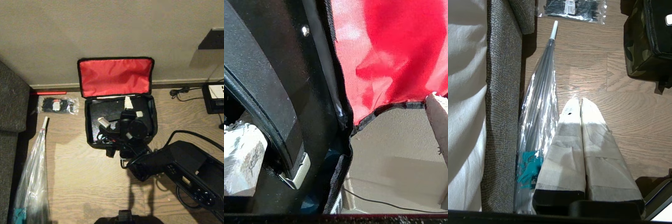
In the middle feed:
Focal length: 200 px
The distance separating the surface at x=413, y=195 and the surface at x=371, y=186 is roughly 127mm.
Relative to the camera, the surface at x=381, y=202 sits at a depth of 670mm.
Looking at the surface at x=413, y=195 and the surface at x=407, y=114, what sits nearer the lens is the surface at x=407, y=114.
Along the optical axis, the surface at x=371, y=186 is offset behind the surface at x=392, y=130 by 205mm.
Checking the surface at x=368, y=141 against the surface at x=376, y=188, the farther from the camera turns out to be the surface at x=376, y=188.
